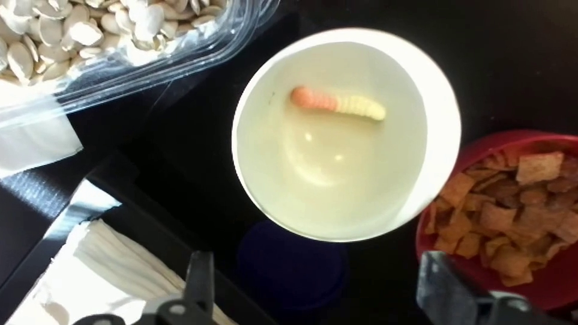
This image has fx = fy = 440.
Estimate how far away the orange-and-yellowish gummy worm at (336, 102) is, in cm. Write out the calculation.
True size ≈ 5.7 cm
Endpoints: (289, 95), (385, 111)
Size in the image = √((385 − 289)² + (111 − 95)²) = 97 px
Distance from the camera = focal length × true size ÷ size in the image = 440 × 5.7 ÷ 97 = 25.9 cm
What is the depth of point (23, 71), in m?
0.246
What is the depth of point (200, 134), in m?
0.306
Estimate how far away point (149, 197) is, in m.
0.313
